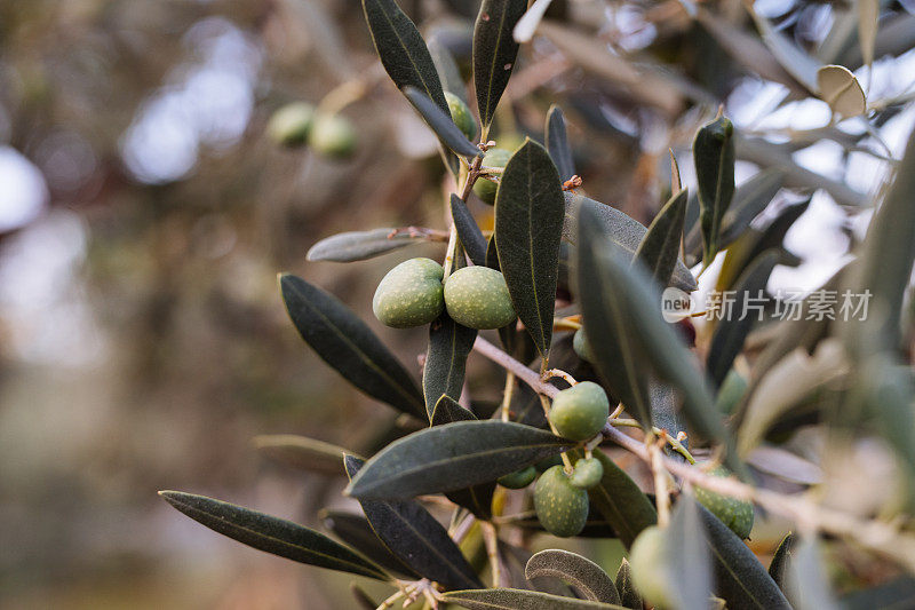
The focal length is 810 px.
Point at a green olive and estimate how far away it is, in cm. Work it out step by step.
Location: (410, 294)
Edge pixels: (379, 319), (442, 268)
Apparent size = √((442 − 379)² + (319 − 268)²) = 81 px
Physical size ≈ 1.9 cm
Distance = focal length × physical size ÷ apparent size = 810 × 1.9 ÷ 81 = 19.0 cm
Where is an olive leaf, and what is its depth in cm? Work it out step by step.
Location: (271, 535)
Edge pixels: (159, 493), (388, 576)
Apparent size = √((388 − 159)² + (576 − 493)²) = 244 px
Physical size ≈ 5.7 cm
Distance = focal length × physical size ÷ apparent size = 810 × 5.7 ÷ 244 = 18.9 cm
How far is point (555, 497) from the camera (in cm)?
17.8
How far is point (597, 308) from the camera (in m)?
0.15
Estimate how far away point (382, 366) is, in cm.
23.2
